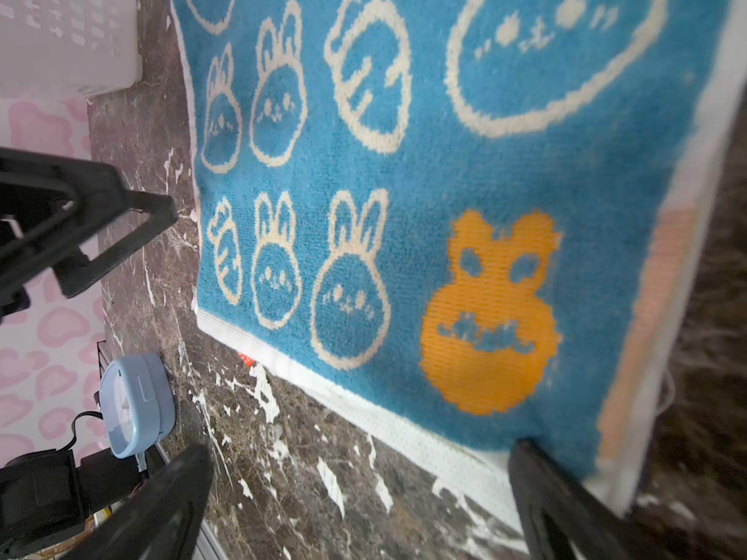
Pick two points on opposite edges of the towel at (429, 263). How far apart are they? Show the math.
True size ≈ 25.1 cm
Edge pixels: (200, 263), (694, 263)
Size in the image = 694 - 200 = 494 px
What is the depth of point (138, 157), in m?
0.341
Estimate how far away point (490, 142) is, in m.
0.093
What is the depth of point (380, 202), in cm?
12.1
